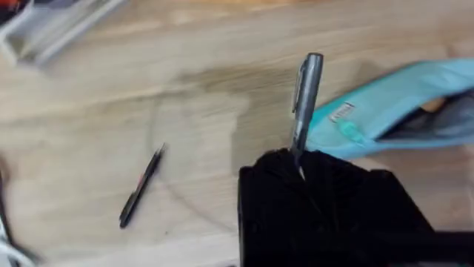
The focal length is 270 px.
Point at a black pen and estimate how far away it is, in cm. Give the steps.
Pixel: (135, 196)
Edges: (120, 226), (163, 145)
Size in the image = √((163 - 120)² + (226 - 145)²) = 92 px
True size ≈ 14.3 cm
Depth = focal length × true size / size in the image = 270 × 14.3 / 92 = 42.0 cm
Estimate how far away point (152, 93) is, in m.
0.41
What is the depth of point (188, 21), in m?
0.39
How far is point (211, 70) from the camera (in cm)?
40.1
